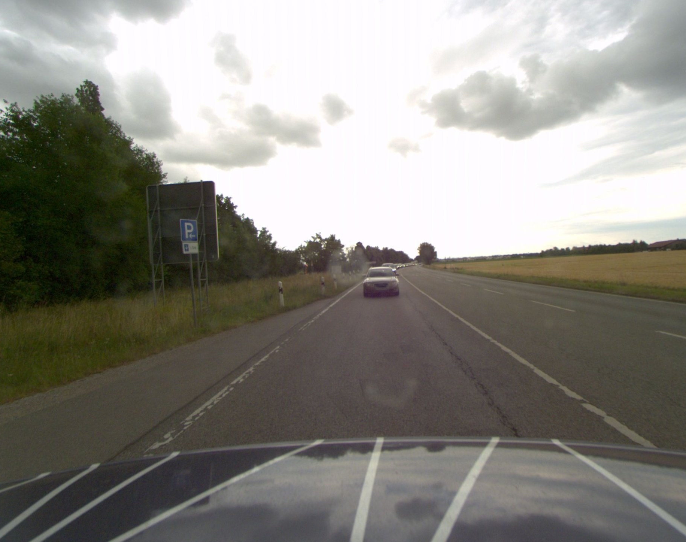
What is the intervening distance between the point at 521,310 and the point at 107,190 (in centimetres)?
1789

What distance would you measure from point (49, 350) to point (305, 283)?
20268 millimetres

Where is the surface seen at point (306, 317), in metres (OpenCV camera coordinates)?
(-1.15, 1.56, 11.78)

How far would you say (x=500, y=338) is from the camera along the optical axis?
6967 mm

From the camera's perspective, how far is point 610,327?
7.48 meters

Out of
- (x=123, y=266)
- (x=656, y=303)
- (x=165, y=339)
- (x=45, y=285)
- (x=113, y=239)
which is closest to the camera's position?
(x=165, y=339)

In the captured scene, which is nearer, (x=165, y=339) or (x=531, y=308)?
(x=165, y=339)

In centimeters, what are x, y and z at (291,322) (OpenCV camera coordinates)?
(-148, 159, 1082)

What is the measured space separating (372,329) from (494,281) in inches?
813

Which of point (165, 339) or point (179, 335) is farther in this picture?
point (179, 335)

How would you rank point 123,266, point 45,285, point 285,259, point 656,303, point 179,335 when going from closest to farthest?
point 179,335
point 656,303
point 45,285
point 123,266
point 285,259

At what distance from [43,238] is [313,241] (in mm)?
64422

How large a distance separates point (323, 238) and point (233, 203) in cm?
2988

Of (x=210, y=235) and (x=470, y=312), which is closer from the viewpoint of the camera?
(x=470, y=312)

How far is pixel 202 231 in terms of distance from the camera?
1286cm

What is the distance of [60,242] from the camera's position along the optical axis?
15.7 meters

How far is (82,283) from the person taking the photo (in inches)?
661

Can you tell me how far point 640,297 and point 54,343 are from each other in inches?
709

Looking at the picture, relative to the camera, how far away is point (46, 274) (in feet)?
47.3

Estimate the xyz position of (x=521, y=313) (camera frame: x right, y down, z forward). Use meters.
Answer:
(5.67, 1.35, 10.18)

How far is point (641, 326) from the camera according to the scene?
291 inches

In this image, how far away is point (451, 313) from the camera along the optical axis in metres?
11.0

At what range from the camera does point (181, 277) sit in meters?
25.3
